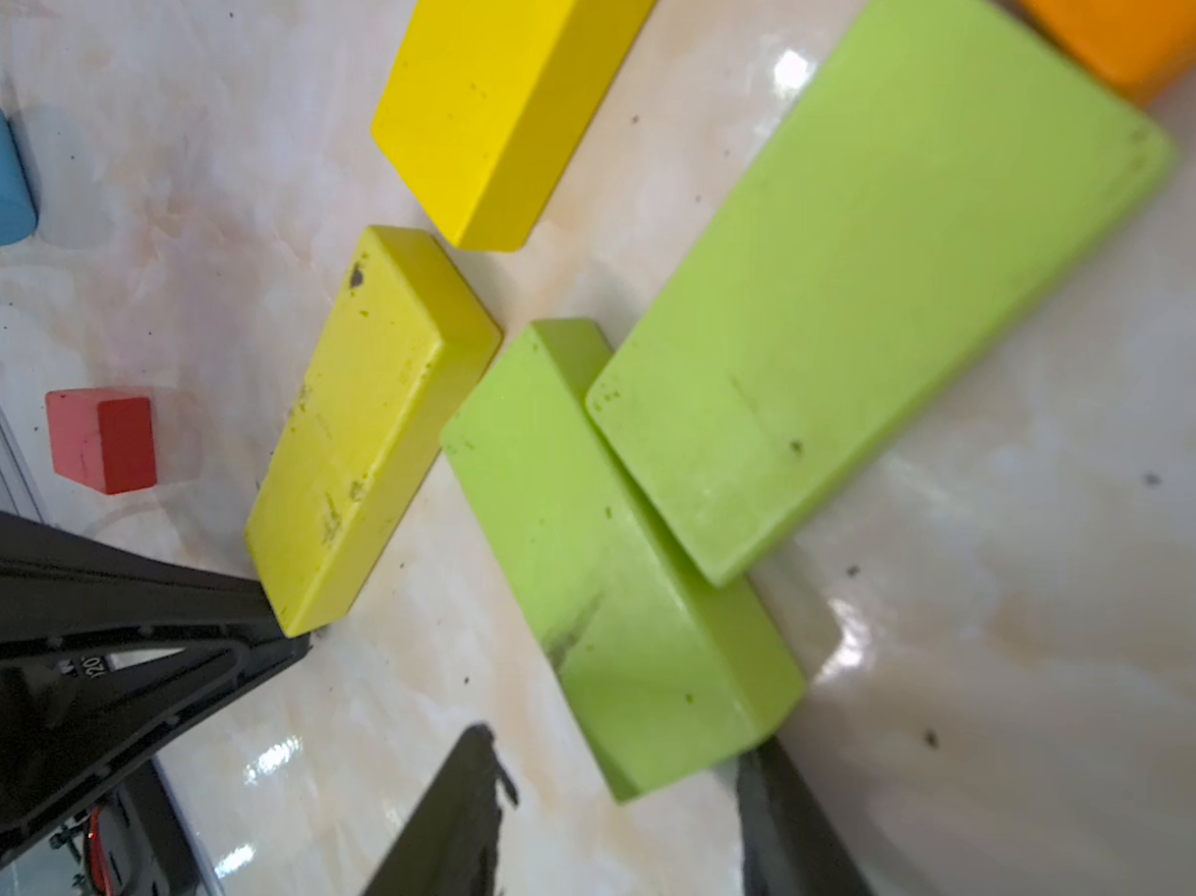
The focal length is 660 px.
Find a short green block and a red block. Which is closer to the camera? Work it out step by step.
Short green block: at (614, 546), depth ≈ 9.0 cm
Red block: at (99, 440), depth ≈ 21.7 cm
Compare the depths: 9.0 < 21.7
Answer: short green block
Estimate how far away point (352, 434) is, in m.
0.126
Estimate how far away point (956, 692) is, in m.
0.080
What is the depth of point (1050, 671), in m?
0.074
